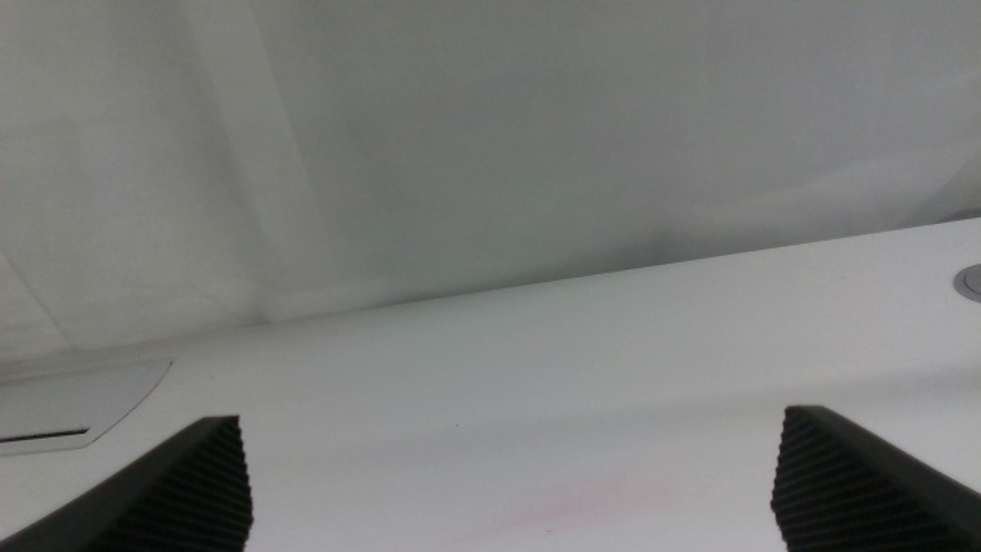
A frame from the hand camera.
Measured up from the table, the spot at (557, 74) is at 169 millimetres.
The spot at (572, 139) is 115 millimetres above the table.
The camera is 274 millimetres above the table.
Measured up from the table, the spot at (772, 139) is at 84 millimetres.
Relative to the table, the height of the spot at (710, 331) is 0 millimetres.
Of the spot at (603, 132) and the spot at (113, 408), the spot at (113, 408) is lower.
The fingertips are 194 millimetres off the table.
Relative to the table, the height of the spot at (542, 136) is 123 millimetres.
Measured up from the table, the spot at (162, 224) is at 113 millimetres.
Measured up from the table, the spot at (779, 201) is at 31 millimetres.
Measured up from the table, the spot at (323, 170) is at 131 millimetres.
